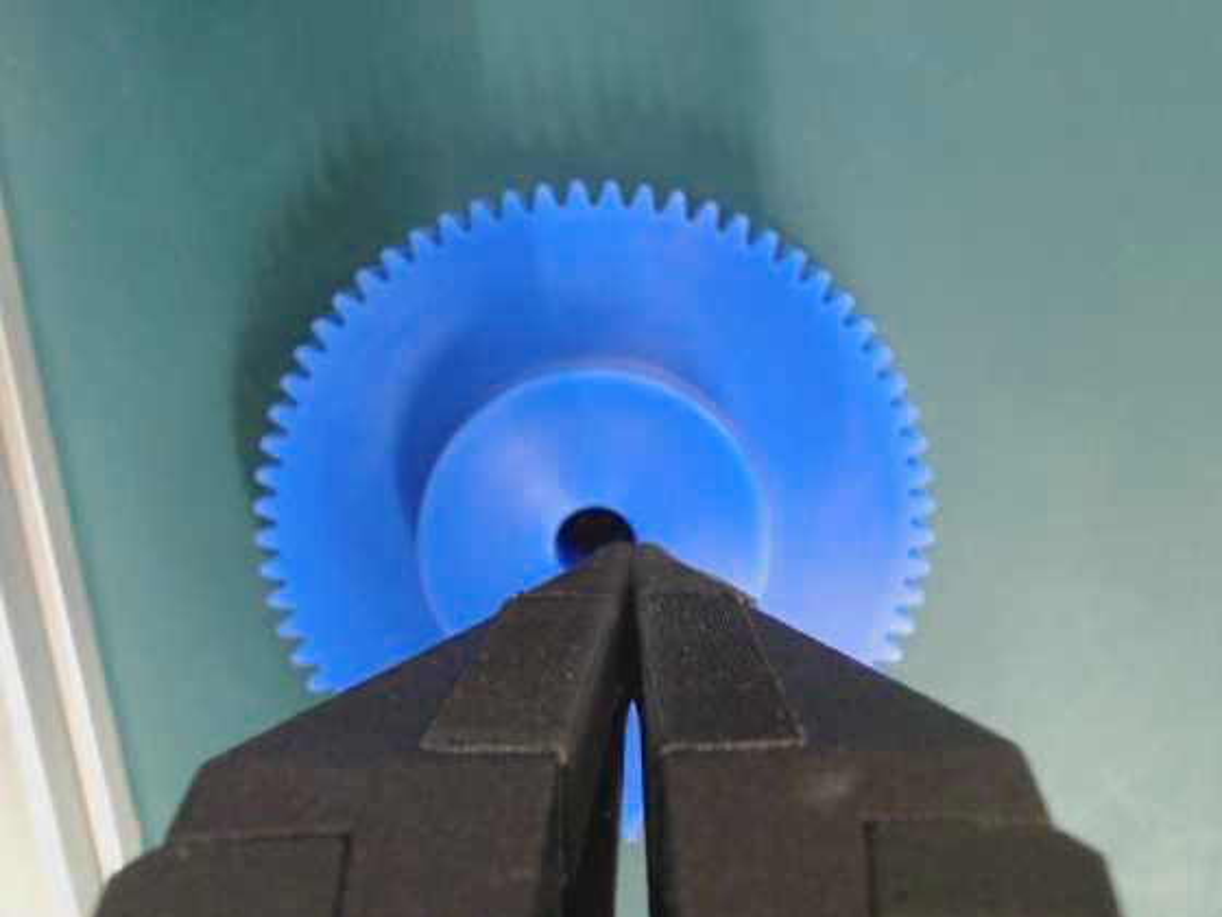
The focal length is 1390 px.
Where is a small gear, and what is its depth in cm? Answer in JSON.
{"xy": [559, 376], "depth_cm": 19.5}
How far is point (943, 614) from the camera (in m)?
0.229
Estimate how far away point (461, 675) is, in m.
0.115
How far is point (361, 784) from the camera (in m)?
0.093
